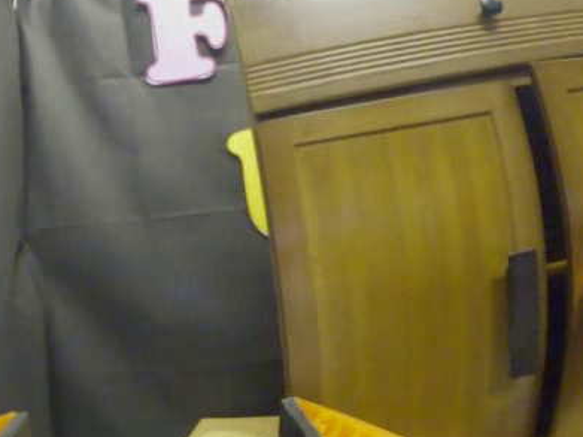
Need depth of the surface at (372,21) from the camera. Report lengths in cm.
The depth is 22.6 cm.
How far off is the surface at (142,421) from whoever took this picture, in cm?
It's about 47.6 cm away.
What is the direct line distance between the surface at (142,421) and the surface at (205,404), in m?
Roughly 0.074 m.
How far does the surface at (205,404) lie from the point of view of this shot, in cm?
Around 48.7 cm.
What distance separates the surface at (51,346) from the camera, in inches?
Maybe 18.1 in.
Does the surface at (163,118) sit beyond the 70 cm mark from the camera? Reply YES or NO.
NO
